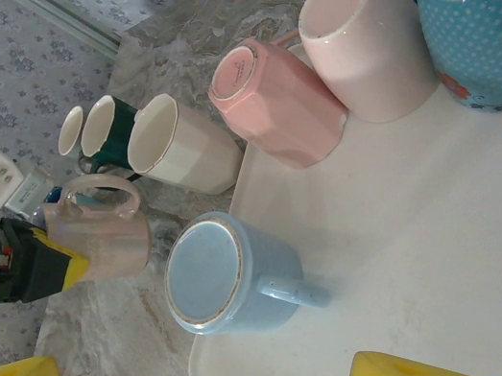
Prompt: Scanning this photo from top to bottom, which do you reach first, the cream mug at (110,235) or the blue dotted cup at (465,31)?
Response: the blue dotted cup

Prompt: To put the blue dotted cup dead centre, is aiming the camera a bit more to the right the correct fix?
Response: yes

Prompt: Someone who gets it right says the handle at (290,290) is on which side of the gripper in the camera view, right or left?
Response: right

Prompt: Were the blue dotted cup and the handle swapped, would the camera then see the blue dotted cup to the left or right of the handle?
Response: left

Prompt: With only the camera's flash lighting them and equally reflective surfaces, which should I tell someone will look brighter, the cream mug or the blue dotted cup?
Response: the blue dotted cup

Prompt: If a ripple spread out evenly in all directions from the camera, which object would it pass first, the cream mug or the blue dotted cup?
Response: the blue dotted cup

